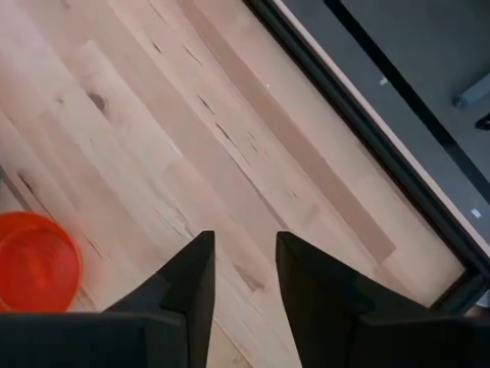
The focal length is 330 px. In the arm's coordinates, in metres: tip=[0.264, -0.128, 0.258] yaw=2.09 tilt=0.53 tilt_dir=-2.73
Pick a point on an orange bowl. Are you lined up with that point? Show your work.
Orange bowl: pixel (15, 269)
Spot straight below the gripper: (208, 244)
Gap right in the image ≈ -0.205 m
Gap up in the image ≈ -0.028 m
Image right, in the arm's axes = (cos(yaw), sin(yaw)) = (cos(2.09), sin(2.09)) = (-0.496, 0.868)
Image up, in the arm's axes = (-sin(yaw), cos(yaw)) = (-0.868, -0.496)
Move = gap right × image right + gap up × image up = -0.205 × (-0.496, 0.868) + (-0.028) × (-0.868, -0.496) = (0.126, -0.164) m
Target = tip + move = (0.264, -0.128) + (0.126, -0.164) = (0.390, -0.292) m
Distance to move = √(0.126² + (-0.164)²) = 0.207 m
Lined up (within 0.02 m)? 0.207 ≥ 0.02, so no
